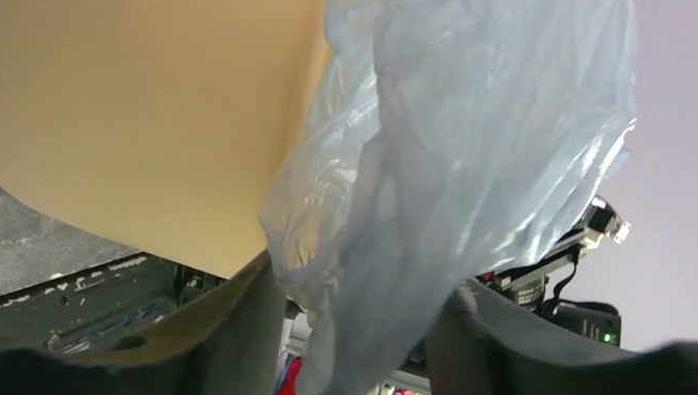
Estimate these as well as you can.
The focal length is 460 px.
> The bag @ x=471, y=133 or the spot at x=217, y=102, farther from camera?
Of the two, the bag @ x=471, y=133 and the spot at x=217, y=102, the farther is the spot at x=217, y=102.
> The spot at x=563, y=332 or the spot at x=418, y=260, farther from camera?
Of the two, the spot at x=563, y=332 and the spot at x=418, y=260, the farther is the spot at x=418, y=260.
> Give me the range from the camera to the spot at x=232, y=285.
From the lens, the spot at x=232, y=285 is about 0.105 m away.
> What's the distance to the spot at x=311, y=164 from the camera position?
In this image, the depth of the spot at x=311, y=164 is roughly 0.121 m.
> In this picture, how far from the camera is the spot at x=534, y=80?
The distance from the camera to the spot at x=534, y=80 is 0.106 m.
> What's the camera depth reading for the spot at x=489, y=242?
Relative to the camera, the spot at x=489, y=242 sits at a depth of 0.105 m.
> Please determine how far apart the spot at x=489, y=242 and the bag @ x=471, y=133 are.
distance from the spot at x=489, y=242 to the bag @ x=471, y=133 is roughly 0.026 m
